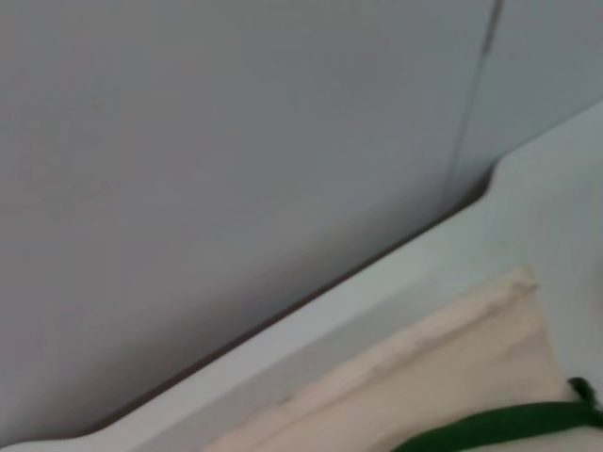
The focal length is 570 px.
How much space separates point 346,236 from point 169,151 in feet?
0.59

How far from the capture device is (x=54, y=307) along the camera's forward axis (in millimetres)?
282

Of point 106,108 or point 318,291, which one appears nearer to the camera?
point 106,108

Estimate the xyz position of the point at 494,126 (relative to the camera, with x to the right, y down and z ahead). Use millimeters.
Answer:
(149, -77, 434)

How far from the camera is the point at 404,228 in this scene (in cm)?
45.3

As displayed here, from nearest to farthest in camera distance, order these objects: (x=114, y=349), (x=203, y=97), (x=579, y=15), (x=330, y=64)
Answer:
(x=203, y=97), (x=330, y=64), (x=114, y=349), (x=579, y=15)

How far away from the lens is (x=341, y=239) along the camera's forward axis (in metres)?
0.41

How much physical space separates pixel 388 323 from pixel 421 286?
3.7 centimetres

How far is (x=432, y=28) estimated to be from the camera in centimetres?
32.2

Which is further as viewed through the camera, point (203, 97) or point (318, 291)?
point (318, 291)

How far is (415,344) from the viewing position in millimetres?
262

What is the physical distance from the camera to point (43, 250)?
0.842 feet

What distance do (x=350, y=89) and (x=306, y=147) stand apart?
0.04 metres

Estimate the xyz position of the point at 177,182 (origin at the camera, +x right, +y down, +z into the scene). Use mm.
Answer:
(-57, -22, 278)

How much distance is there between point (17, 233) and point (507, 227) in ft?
1.06

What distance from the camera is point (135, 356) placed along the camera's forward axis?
348 millimetres

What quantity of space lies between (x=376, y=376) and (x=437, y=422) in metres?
0.04

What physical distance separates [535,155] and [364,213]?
0.17 metres

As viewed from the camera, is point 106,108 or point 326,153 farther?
point 326,153

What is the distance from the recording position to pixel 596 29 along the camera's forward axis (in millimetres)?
438

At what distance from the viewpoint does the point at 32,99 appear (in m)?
0.21

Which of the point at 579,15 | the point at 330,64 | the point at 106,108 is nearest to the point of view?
the point at 106,108

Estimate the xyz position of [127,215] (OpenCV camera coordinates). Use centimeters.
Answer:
(-7.9, -0.6, 27.3)
